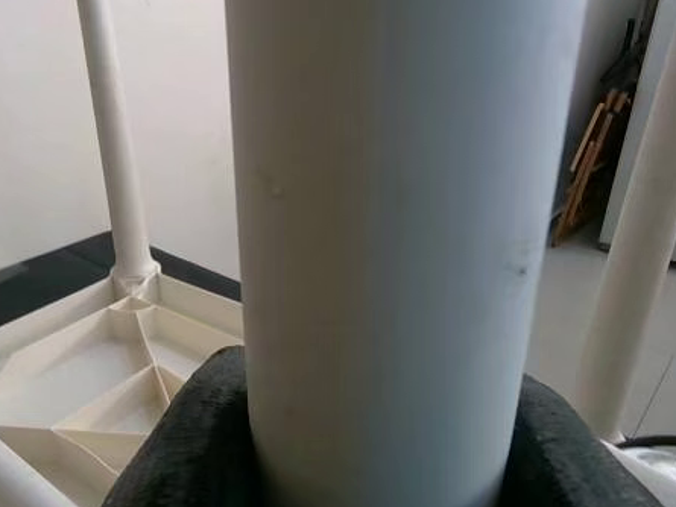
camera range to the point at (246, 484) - 6.6 centimetres.
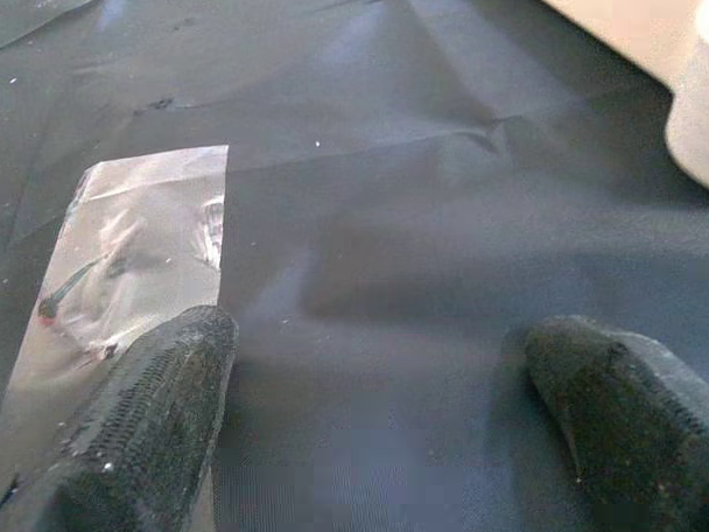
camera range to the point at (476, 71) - 17.9 centimetres.
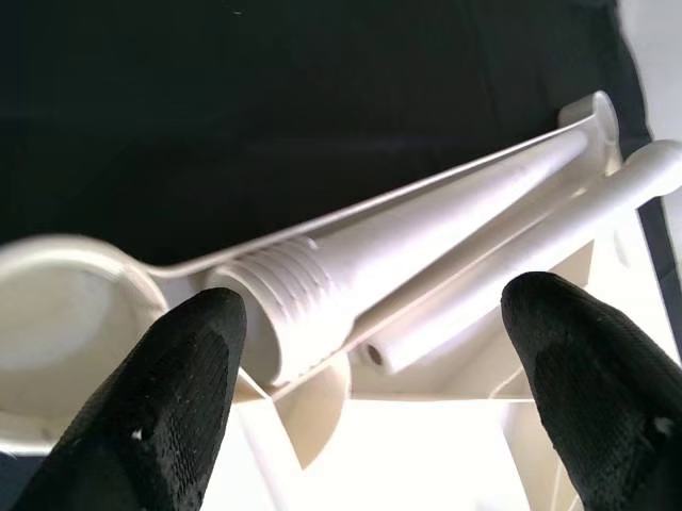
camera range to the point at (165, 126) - 17.9 centimetres.
